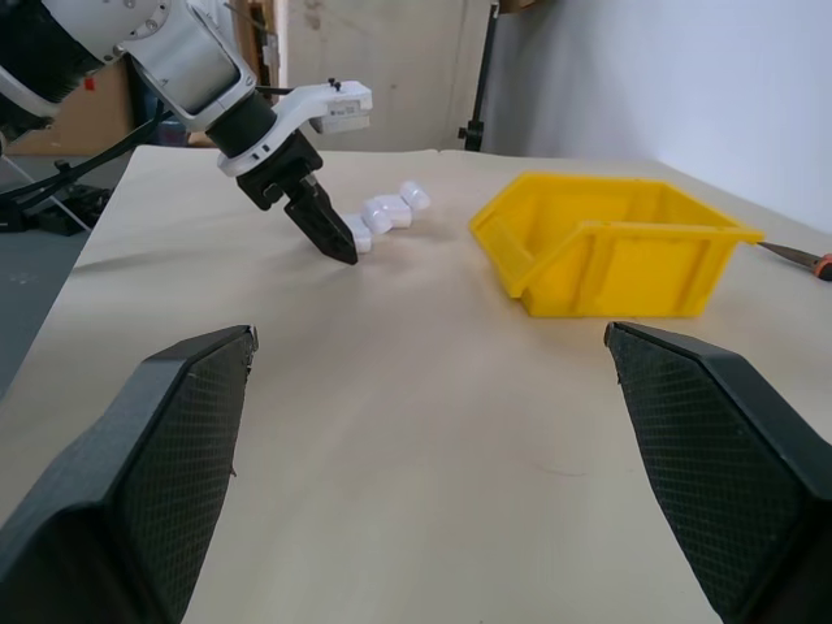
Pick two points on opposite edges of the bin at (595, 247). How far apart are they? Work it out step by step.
Physical size: about 18.8 cm
Edge pixels: (477, 240), (729, 256)
Apparent size = sqrt((729 - 477)^2 + (256 - 240)^2) = 253 px
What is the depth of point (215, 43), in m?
0.318
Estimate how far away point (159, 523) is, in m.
0.062
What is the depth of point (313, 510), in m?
0.223
